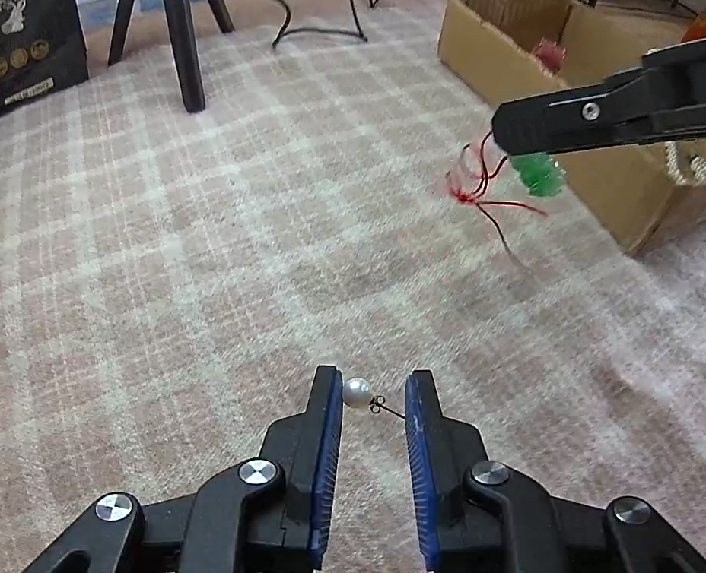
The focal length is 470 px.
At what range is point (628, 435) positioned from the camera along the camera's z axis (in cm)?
18.9

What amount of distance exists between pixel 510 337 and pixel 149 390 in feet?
0.550

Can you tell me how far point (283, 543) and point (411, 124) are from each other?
29.4 cm

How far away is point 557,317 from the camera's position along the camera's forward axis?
0.741ft

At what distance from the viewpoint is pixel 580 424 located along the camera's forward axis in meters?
0.192

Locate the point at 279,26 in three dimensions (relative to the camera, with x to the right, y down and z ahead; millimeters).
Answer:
(-72, -247, 396)

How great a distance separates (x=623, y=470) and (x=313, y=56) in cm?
37.2

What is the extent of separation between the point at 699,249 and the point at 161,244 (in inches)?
13.75

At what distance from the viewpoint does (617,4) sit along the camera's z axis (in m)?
1.674

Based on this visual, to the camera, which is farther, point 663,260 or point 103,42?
point 103,42

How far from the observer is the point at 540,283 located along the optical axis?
0.237m

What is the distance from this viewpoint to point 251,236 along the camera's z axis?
0.241 metres

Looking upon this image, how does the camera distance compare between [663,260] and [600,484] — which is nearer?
[600,484]

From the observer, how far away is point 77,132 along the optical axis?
0.940 feet

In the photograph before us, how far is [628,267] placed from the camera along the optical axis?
25.0 centimetres

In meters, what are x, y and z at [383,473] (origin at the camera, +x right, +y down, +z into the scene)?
(0.012, 0.074, 0.176)

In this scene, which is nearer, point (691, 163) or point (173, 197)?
point (173, 197)
